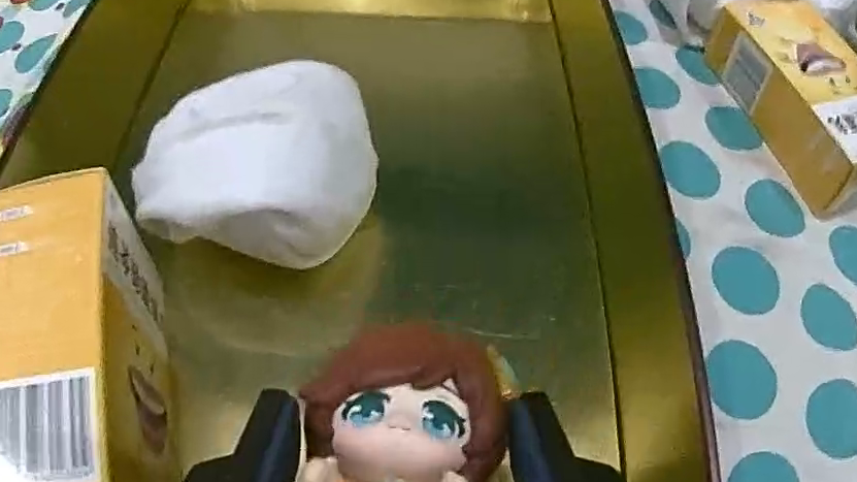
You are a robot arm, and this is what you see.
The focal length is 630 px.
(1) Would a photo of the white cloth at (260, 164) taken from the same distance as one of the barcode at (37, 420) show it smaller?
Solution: no
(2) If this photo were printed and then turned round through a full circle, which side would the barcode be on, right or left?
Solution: left
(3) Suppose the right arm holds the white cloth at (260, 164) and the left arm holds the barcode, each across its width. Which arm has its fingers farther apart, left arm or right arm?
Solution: right arm
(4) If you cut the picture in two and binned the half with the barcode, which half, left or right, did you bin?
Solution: left
